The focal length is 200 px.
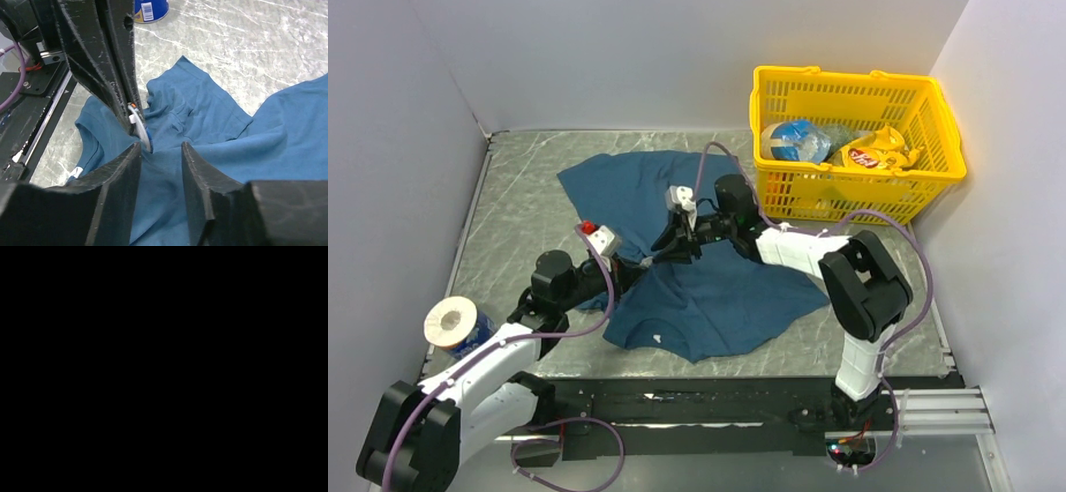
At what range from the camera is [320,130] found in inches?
11.76

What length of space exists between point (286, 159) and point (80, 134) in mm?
315

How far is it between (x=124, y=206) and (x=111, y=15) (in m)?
0.117

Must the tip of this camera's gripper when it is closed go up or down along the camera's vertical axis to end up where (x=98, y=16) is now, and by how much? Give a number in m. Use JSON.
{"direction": "up", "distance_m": 0.088}

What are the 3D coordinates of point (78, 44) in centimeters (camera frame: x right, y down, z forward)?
(-6.7, -5.8, 15.1)

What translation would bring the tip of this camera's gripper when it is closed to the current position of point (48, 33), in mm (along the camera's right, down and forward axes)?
(-90, -89, 9)

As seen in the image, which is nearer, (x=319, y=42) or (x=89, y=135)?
(x=89, y=135)

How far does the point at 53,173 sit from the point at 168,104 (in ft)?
0.676

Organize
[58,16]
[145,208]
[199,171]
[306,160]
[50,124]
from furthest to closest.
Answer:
[50,124]
[306,160]
[145,208]
[58,16]
[199,171]

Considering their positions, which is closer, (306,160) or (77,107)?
(306,160)

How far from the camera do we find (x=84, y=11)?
0.402ft

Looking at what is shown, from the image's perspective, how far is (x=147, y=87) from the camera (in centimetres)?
35.4

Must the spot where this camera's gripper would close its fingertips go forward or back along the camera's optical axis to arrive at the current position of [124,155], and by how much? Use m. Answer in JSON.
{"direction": "back", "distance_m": 0.036}

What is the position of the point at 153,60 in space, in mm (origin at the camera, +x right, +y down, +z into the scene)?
(-29, -121, 398)

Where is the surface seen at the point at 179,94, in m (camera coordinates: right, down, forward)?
(0.020, -0.047, 0.343)

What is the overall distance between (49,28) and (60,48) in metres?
0.020

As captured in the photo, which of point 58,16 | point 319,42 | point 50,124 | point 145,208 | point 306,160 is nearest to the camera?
point 58,16

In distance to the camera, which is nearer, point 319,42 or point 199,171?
point 199,171

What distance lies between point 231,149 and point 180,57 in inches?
8.50

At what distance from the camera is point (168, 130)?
12.29 inches

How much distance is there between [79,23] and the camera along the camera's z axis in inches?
4.85

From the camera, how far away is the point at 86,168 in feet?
0.928

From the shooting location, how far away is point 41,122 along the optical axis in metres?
0.344

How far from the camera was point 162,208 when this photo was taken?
0.254 meters

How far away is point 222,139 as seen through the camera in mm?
300

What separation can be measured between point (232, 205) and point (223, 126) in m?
0.281

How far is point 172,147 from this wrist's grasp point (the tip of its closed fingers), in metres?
0.143
